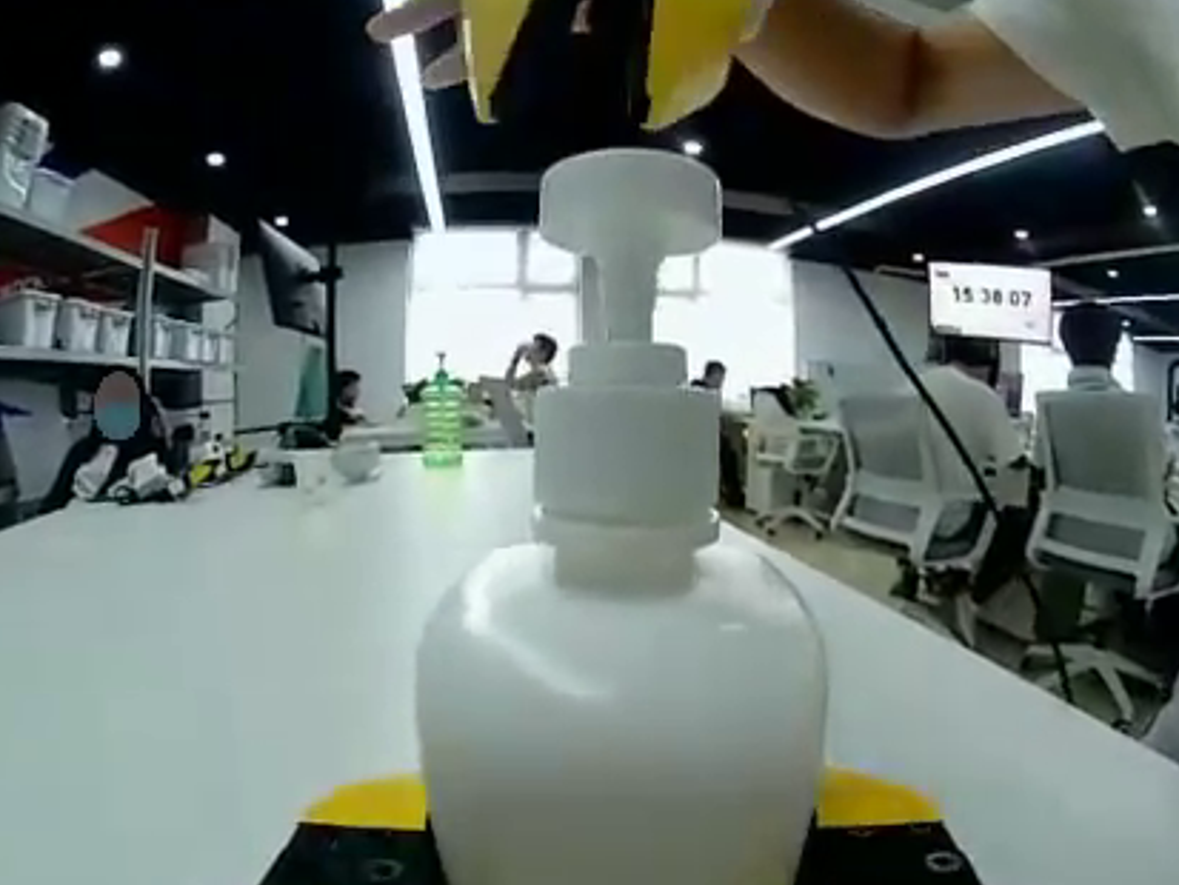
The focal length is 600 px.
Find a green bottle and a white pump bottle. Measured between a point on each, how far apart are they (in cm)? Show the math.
Green bottle: pixel (441, 398), depth ≈ 141.8 cm
White pump bottle: pixel (623, 689), depth ≈ 7.1 cm
Offset in the image plane ≈ 53.2 cm
Depth offset = 141.8 - 7.1 = 134.7 cm
Straight-line distance = √(offset in the image plane² + depth offset²) = √(53.2² + 134.7²) = 144.8 cm
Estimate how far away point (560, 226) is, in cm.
8.5
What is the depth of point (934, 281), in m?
2.47
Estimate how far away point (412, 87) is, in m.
2.61
